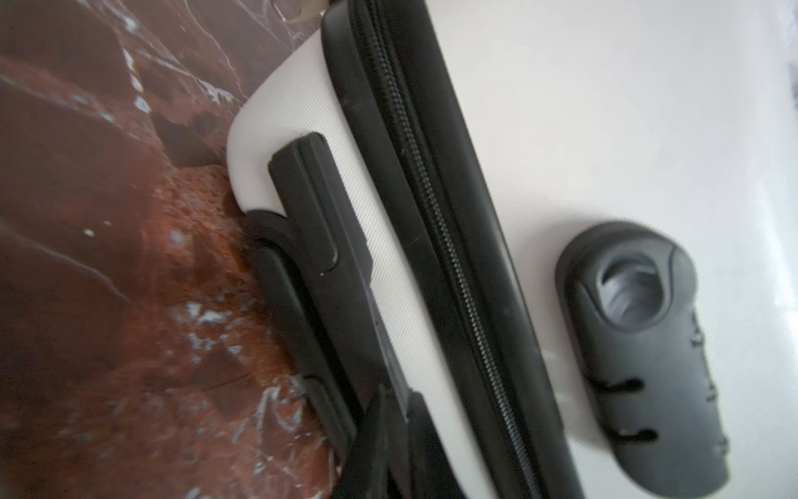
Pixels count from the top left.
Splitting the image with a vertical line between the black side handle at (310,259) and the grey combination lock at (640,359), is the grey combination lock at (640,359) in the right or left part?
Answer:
right
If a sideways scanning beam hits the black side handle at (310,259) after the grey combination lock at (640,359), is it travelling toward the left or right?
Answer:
left
